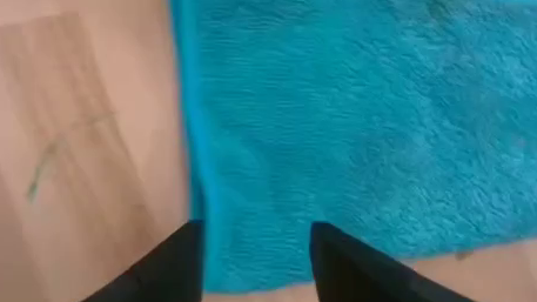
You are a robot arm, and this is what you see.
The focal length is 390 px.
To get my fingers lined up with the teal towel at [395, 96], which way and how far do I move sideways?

7.6 centimeters right, approximately.

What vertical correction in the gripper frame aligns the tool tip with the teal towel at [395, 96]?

You'd move 2.2 centimeters up.

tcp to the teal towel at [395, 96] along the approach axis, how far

Approximately 10.8 centimeters.

